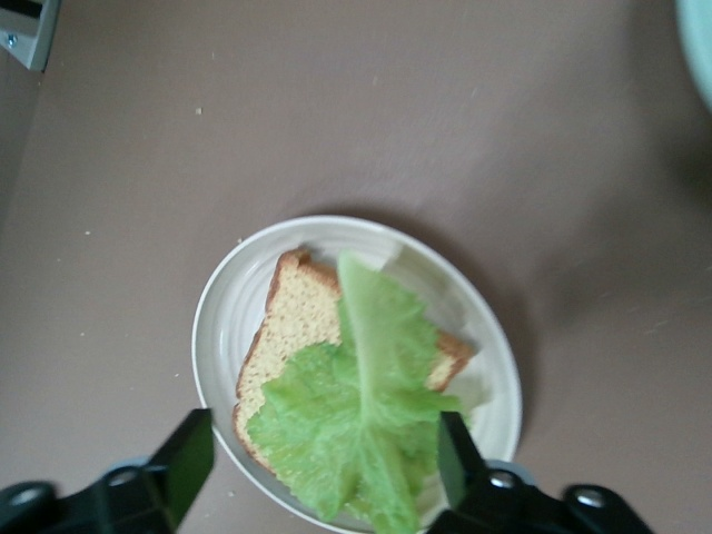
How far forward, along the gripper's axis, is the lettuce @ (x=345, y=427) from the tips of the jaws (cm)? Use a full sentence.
The remaining forward travel before the fingers are even with the lettuce is 6 centimeters.
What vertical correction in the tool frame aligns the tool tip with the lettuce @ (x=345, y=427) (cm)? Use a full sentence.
In the end effector's frame, the vertical correction needed to align with the lettuce @ (x=345, y=427) is 3 centimeters down.
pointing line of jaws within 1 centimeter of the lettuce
no
